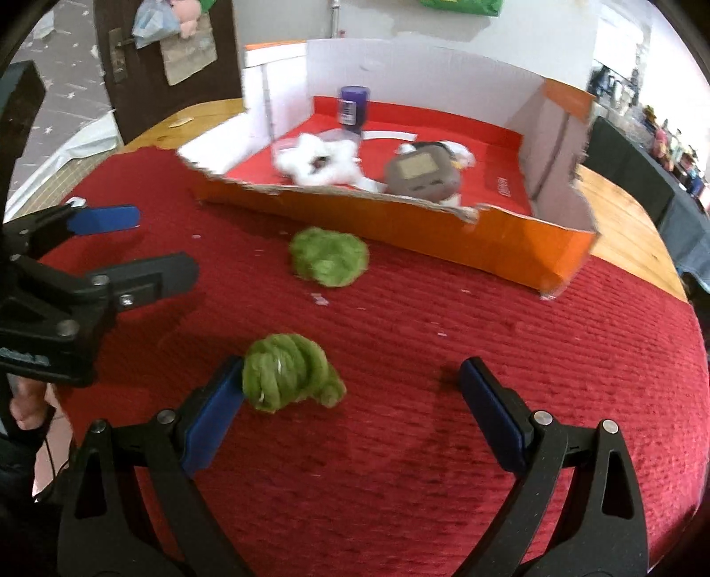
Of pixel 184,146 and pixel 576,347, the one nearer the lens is pixel 576,347.
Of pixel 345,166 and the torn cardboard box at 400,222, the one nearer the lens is the torn cardboard box at 400,222.
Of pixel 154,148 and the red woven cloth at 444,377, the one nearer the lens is the red woven cloth at 444,377.
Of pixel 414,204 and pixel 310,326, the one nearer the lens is pixel 414,204.
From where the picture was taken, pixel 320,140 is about 7.9 inches away.
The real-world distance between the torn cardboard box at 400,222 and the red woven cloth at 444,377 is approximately 2.9 inches.
